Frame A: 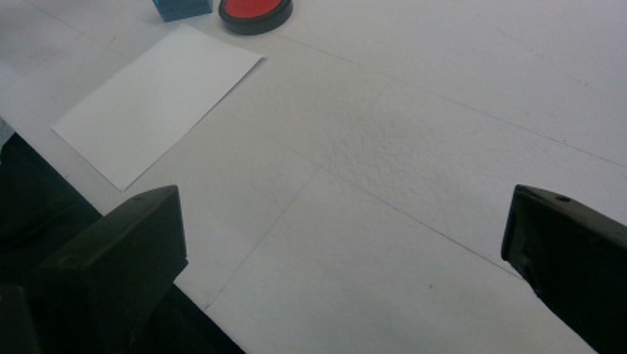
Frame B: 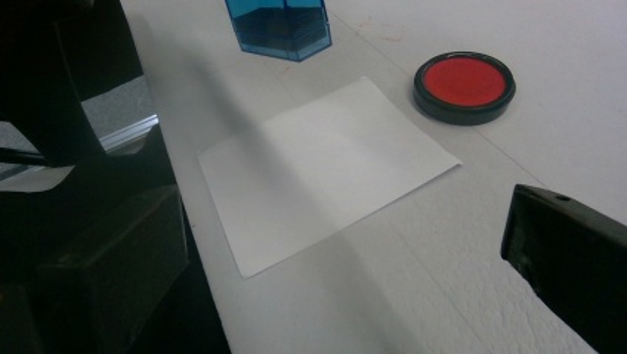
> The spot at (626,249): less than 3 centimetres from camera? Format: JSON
{"estimate": false}
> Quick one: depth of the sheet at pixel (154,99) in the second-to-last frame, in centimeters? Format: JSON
{"estimate_cm": 26.1}
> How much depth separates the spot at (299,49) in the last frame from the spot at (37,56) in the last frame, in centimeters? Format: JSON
{"estimate_cm": 18.9}
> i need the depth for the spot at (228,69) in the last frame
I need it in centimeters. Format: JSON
{"estimate_cm": 29.7}
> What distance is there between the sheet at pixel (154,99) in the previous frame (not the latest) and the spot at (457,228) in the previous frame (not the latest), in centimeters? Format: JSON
{"estimate_cm": 24.3}
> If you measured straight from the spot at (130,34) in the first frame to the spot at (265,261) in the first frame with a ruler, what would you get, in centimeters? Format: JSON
{"estimate_cm": 27.6}
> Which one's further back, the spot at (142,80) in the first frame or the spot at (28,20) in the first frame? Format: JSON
{"estimate": "spot at (28,20) in the first frame"}
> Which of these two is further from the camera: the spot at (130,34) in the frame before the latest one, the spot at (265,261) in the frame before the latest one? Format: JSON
{"estimate": "spot at (130,34) in the frame before the latest one"}
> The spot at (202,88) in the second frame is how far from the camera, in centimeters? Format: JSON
{"estimate_cm": 28.7}
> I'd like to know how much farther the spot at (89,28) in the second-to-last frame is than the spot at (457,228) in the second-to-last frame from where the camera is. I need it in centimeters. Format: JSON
{"estimate_cm": 15.3}
